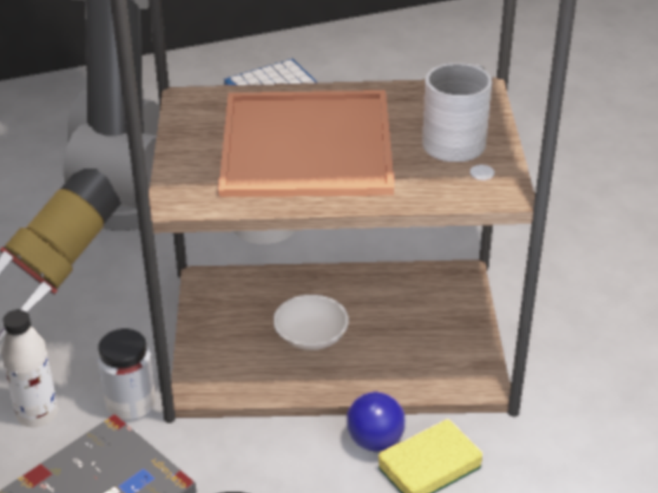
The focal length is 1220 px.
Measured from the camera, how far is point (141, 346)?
1380mm

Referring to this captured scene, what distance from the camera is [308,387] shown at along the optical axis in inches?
56.97

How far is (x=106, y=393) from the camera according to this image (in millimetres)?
1405

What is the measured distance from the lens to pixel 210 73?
2.035 m

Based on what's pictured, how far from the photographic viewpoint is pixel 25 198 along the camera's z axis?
1.766m

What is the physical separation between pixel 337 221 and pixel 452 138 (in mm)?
159

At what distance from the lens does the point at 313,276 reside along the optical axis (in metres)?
1.604

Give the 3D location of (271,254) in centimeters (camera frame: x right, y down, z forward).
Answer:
(-7.8, 1.1, 166.5)

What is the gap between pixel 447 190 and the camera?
1.281 m

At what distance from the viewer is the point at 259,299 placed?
156.9 centimetres

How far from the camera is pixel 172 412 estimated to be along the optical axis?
1.415 metres

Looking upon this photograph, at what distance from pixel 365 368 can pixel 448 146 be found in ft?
1.027

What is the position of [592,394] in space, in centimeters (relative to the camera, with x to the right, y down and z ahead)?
(31.1, 17.5, 146.2)

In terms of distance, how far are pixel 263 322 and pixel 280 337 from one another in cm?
3.7

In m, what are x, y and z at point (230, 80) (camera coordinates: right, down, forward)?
(-0.162, -0.272, 1.990)
